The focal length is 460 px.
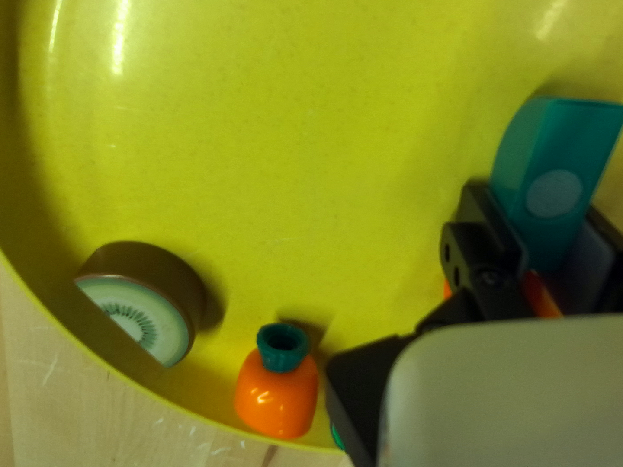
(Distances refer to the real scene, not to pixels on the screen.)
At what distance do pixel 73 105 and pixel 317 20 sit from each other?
8.1 cm

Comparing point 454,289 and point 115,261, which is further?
point 115,261

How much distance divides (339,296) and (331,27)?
0.327 ft

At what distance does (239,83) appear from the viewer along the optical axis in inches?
5.51

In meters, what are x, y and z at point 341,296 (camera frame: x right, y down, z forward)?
(0.012, 0.025, 0.184)

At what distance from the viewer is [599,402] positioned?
0.207 feet

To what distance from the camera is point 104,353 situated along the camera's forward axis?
181 millimetres

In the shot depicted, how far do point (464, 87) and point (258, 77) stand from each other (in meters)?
0.062

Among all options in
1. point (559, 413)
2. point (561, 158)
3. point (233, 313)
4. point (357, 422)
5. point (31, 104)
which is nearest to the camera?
point (559, 413)

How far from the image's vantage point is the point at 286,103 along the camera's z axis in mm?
142

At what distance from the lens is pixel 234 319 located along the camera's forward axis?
0.639 feet

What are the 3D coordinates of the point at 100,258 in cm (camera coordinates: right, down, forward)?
(-7.6, 0.9, 16.9)

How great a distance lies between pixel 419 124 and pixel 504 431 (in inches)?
4.02

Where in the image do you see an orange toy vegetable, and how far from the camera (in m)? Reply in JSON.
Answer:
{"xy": [276, 393], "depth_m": 0.175}

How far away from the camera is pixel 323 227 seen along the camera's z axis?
166 mm

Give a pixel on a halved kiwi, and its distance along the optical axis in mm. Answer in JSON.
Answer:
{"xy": [139, 307], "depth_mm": 167}

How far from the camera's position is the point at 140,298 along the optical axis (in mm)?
164

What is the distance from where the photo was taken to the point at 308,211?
163 millimetres

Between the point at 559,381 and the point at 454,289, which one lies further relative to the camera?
the point at 454,289
